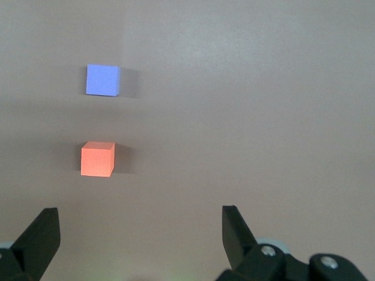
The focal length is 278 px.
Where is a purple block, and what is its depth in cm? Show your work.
Location: (102, 79)
Endpoints: (86, 79), (119, 81)
Size in pixels = √((119 − 86)² + (81 − 79)²) = 33 px
Physical size ≈ 6.8 cm
Distance from the camera = focal length × physical size ÷ size in pixels = 278 × 6.8 ÷ 33 = 57.3 cm
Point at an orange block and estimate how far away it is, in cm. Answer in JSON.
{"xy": [97, 158], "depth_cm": 58.5}
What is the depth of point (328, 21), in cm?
60.6
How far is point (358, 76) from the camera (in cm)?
62.5
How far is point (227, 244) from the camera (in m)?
0.133
